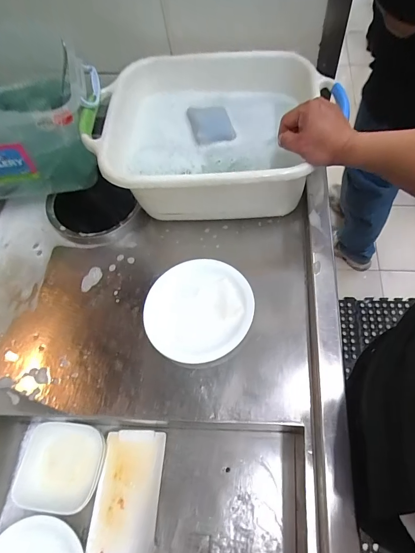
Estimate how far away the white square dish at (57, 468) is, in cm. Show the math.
Edges: (71, 422), (48, 514)
Physical size ≈ 18.2 cm
Apparent size = √((71 − 48)² + (514 − 422)²) = 95 px
Focal length ≈ 330 px
Depth = focal length × physical size / apparent size = 330 × 18.2 / 95 = 63.2 cm
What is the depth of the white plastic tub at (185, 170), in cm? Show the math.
Edges: (103, 127), (349, 116)
Physical size ≈ 46.4 cm
Apparent size = √((349 − 103)² + (127 − 116)²) = 246 px
Depth = focal length × physical size / apparent size = 330 × 46.4 / 246 = 62.2 cm
